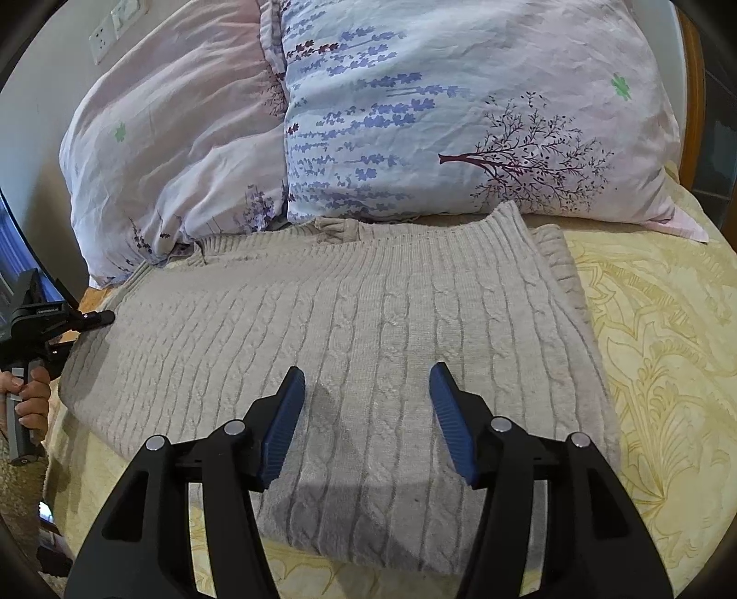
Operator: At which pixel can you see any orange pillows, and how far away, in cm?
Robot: I don't see any orange pillows in this image.
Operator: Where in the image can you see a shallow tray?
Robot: This image doesn't seem to have a shallow tray in it.
